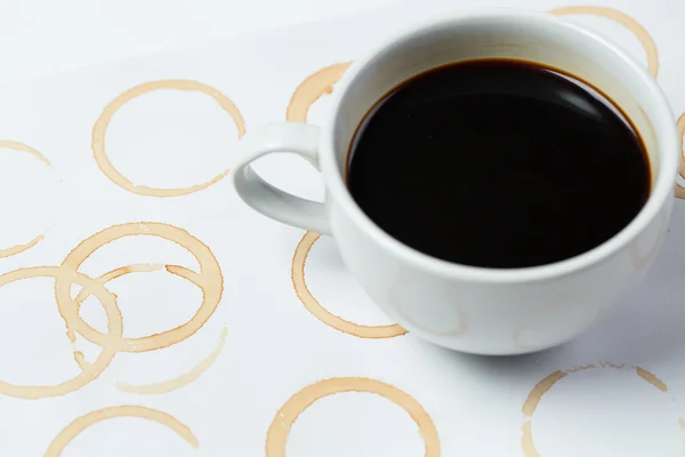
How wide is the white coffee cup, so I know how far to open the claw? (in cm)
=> Around 11.4 centimeters.
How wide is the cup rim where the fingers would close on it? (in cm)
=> Around 8.9 centimeters.
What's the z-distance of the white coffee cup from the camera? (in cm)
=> Around 36.3 centimeters.
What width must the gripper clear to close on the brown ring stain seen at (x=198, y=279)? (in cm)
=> Around 4.9 centimeters.
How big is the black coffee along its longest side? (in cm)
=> Around 8.1 centimeters.
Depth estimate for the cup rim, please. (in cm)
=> Around 35.9 centimeters.
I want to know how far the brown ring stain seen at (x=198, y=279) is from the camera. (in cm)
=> Around 43.6 centimeters.
